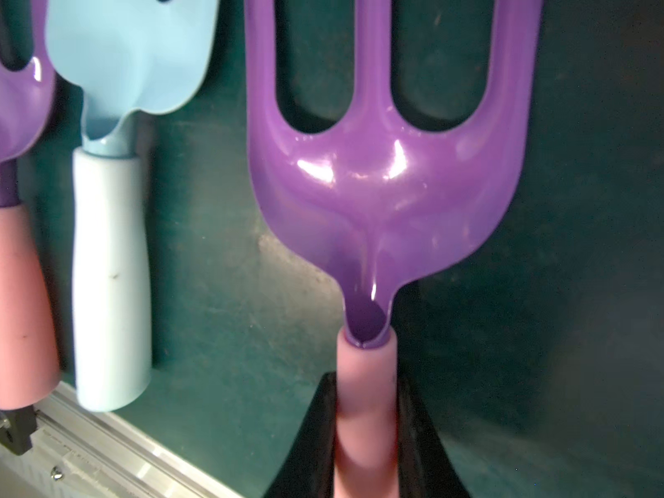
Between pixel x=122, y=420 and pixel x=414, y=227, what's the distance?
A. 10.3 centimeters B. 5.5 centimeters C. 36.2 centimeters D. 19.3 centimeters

D. 19.3 centimeters

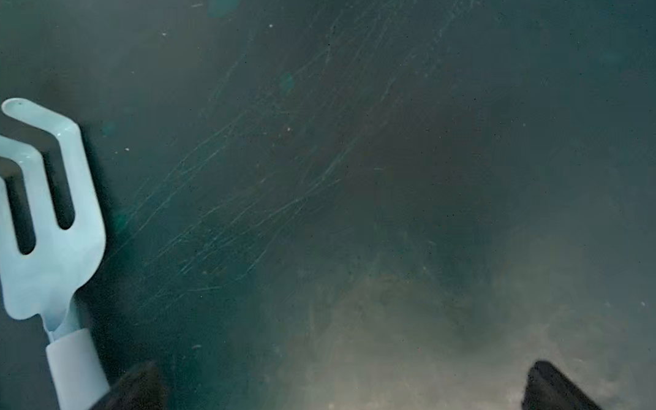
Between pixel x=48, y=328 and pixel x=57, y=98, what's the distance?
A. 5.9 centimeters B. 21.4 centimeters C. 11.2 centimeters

C. 11.2 centimeters

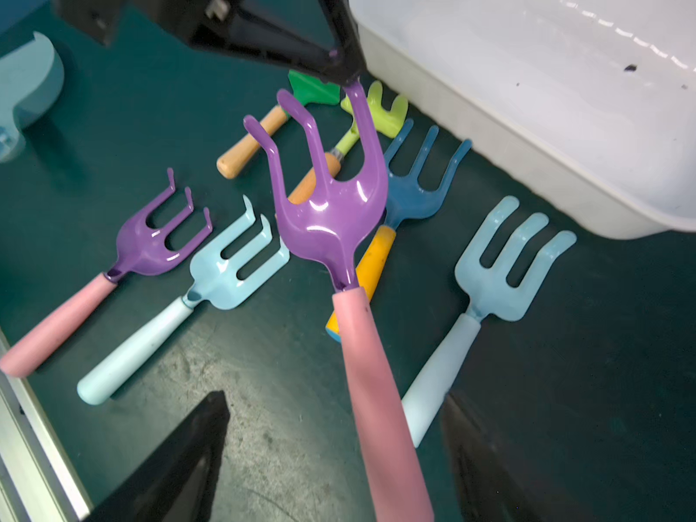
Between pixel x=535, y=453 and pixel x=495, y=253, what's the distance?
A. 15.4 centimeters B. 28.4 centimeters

A. 15.4 centimeters

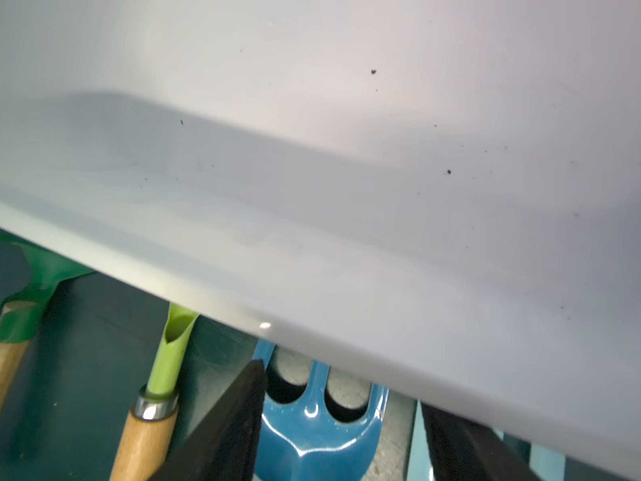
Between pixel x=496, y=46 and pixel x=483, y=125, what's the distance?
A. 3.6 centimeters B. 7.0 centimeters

A. 3.6 centimeters

